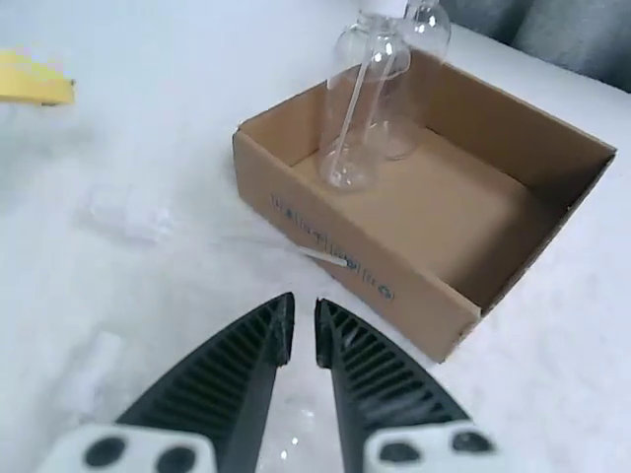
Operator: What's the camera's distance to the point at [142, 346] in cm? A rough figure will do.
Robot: 23 centimeters
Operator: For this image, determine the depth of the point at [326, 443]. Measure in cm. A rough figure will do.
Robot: 21 centimeters
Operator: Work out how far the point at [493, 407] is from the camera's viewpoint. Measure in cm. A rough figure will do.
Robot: 22 centimeters
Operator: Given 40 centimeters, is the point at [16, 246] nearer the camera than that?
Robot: yes
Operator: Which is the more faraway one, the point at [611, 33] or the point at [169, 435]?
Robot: the point at [611, 33]
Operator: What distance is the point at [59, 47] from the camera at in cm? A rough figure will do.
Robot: 38 centimeters
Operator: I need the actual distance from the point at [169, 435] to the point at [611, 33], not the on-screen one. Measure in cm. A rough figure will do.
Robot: 49 centimeters
